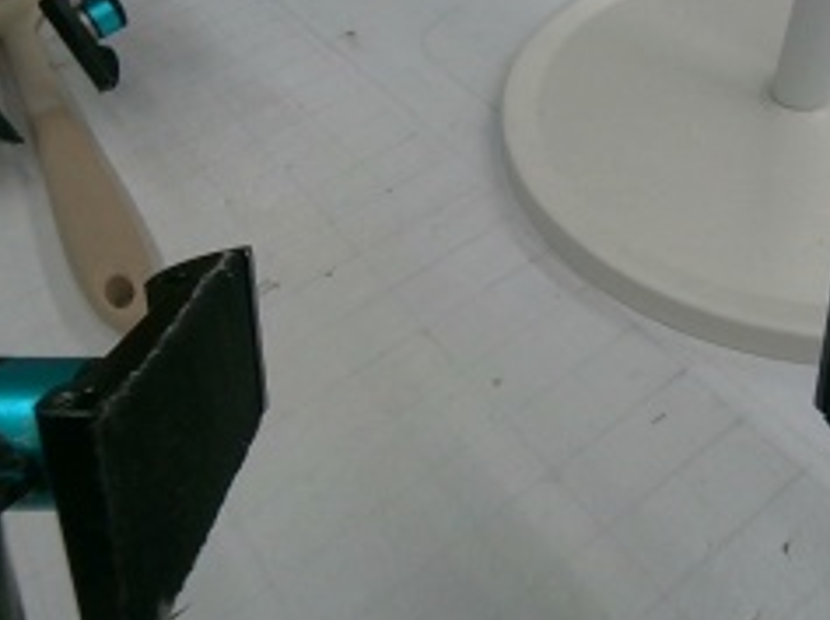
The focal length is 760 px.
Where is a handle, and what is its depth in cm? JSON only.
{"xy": [99, 218], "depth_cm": 25.4}
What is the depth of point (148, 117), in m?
0.313
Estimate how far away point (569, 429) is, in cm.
20.0
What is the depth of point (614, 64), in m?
0.285
